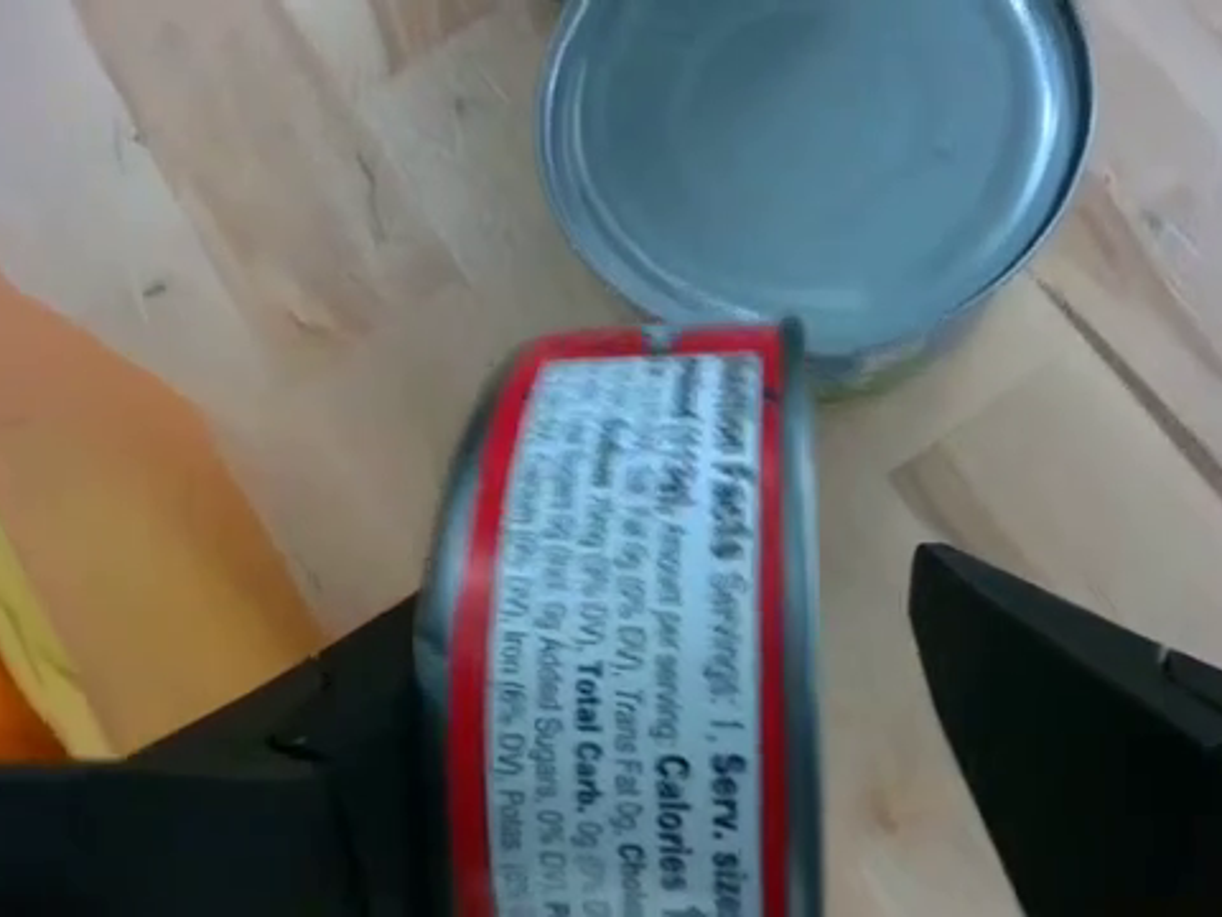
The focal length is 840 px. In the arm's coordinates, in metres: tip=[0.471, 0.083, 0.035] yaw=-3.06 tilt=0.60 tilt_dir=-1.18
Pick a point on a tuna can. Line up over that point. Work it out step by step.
Tuna can: at (614, 632)
Spot straight below the gripper: (734, 598)
Error right in the picture ≈ -0.005 m
Error up in the picture ≈ -0.005 m
Picture right, in the arm's axes = (cos(yaw), sin(yaw)) = (cos(-3.06), sin(-3.06)) = (-0.997, -0.082)
Picture up, in the arm's axes = (-sin(yaw), cos(yaw)) = (0.082, -0.997)
Move = error right × picture right + error up × picture up = -0.005 × (-0.997, -0.082) + (-0.005) × (0.082, -0.997) = (0.005, 0.005) m
New position = tip + move = (0.471, 0.083) + (0.005, 0.005) = (0.476, 0.088) m
Length of the move = √(0.005² + 0.005²) = 0.007 m
Lined up before moving (within 0.02 m)? 0.007 < 0.02, so yes
